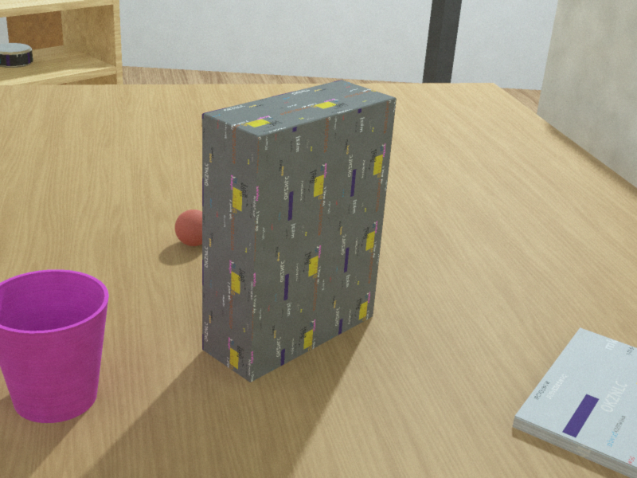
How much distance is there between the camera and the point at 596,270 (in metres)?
0.916

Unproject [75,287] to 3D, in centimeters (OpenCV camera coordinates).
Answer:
(-19.4, 3.9, 66.5)

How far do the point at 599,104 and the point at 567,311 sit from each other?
0.684 meters

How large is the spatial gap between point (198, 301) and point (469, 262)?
303mm

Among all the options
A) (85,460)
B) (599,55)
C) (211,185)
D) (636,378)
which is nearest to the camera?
(85,460)

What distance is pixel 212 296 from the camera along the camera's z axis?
70.0 centimetres

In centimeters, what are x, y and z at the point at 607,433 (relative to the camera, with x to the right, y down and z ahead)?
(22.6, 15.2, 65.2)

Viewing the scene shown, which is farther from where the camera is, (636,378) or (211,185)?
(636,378)

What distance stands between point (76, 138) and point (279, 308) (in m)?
0.606

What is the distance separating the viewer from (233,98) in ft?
4.519

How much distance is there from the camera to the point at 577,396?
692mm

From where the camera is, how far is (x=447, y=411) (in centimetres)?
68.1

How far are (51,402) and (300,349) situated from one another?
0.705ft

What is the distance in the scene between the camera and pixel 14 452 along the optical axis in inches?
23.89

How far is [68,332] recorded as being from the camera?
0.595 m

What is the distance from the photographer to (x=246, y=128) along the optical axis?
61.1 centimetres

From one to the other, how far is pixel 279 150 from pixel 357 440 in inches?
9.05

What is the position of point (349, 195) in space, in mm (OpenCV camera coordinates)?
(27, -37, 705)

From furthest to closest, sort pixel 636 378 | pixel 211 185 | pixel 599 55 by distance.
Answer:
pixel 599 55 → pixel 636 378 → pixel 211 185

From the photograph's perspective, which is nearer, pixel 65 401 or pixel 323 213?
pixel 65 401

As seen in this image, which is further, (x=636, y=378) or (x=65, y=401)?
(x=636, y=378)

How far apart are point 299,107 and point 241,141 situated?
7.3 cm

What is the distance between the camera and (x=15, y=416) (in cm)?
64.3
